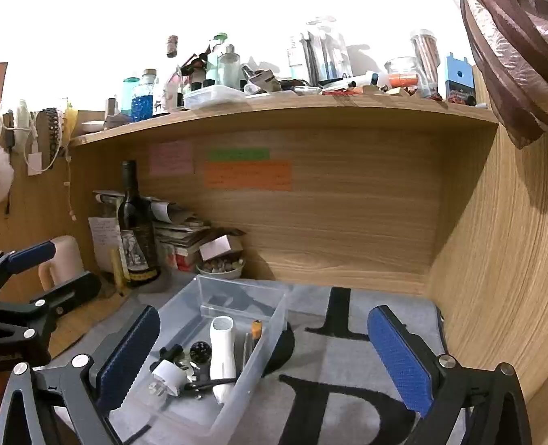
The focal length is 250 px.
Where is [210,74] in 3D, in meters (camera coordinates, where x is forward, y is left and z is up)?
(0.417, 0.119, 0.293)

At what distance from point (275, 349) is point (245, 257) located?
10.85 inches

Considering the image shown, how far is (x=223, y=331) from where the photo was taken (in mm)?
321

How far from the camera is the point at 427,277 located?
0.459 m

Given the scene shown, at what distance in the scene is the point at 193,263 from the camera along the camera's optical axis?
20.62 inches

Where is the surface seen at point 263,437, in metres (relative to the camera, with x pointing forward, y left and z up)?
(0.192, 0.008, -0.228)

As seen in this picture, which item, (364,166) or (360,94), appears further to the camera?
(364,166)

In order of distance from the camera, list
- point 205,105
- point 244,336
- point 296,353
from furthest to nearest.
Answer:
point 244,336, point 296,353, point 205,105

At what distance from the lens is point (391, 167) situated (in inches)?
17.52

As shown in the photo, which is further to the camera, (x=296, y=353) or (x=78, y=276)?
(x=296, y=353)

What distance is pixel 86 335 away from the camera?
317 mm

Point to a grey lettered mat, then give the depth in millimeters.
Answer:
[350, 379], 274 millimeters

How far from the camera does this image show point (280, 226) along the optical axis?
543mm

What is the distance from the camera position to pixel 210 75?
0.418 metres

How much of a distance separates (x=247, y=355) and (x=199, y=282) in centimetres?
15.1

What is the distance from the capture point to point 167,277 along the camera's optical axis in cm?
49.0

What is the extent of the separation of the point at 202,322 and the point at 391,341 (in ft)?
1.223

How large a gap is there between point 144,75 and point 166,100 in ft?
0.326
